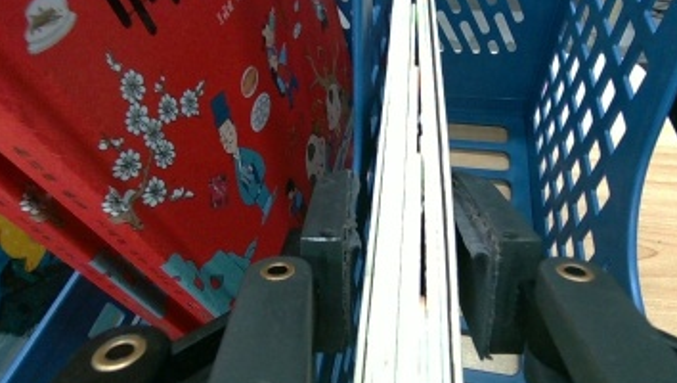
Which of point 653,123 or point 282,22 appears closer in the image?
point 653,123

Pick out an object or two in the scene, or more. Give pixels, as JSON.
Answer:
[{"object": "white book", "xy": [410, 186]}]

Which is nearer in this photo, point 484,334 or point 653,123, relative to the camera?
point 484,334

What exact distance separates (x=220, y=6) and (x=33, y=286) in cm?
13.0

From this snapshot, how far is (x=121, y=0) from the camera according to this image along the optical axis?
8.9 centimetres

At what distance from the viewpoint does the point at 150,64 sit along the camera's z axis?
0.098 m

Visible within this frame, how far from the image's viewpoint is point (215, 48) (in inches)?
4.78

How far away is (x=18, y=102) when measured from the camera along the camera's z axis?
71 mm

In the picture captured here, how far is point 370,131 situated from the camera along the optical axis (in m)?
0.128

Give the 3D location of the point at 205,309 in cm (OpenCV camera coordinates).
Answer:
(-3.9, 3.4, 12.5)

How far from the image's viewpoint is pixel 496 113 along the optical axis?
0.882 ft

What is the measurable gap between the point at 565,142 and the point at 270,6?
0.462ft

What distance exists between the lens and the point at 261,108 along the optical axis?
0.148 metres

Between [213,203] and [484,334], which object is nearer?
[484,334]

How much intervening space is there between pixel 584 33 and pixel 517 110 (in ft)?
0.319

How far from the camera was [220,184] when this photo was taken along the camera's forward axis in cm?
12.6

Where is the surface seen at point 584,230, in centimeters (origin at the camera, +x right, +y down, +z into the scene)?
(9.1, 1.5, 14.8)

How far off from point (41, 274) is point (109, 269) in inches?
3.04
